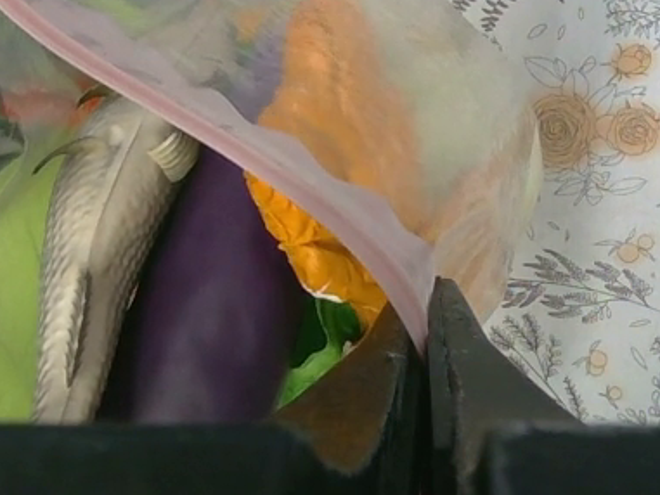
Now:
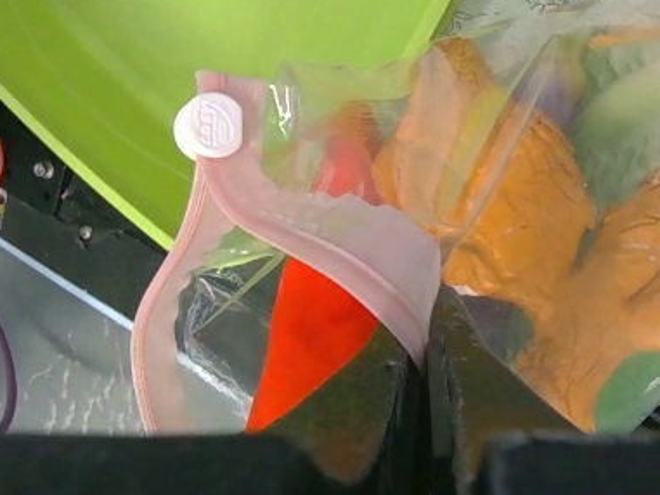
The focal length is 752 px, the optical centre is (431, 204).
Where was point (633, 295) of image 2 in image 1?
hidden
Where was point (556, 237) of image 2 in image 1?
hidden
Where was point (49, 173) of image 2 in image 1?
out of view
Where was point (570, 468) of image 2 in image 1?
on the gripper
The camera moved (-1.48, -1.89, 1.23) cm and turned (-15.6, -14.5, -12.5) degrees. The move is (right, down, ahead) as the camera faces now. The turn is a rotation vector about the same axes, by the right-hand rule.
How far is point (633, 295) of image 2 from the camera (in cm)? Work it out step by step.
Same point in image 1: hidden, so can't triangulate
Estimated depth: about 22.7 cm
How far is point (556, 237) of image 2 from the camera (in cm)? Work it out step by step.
Same point in image 1: hidden, so can't triangulate
Estimated depth: about 23.2 cm
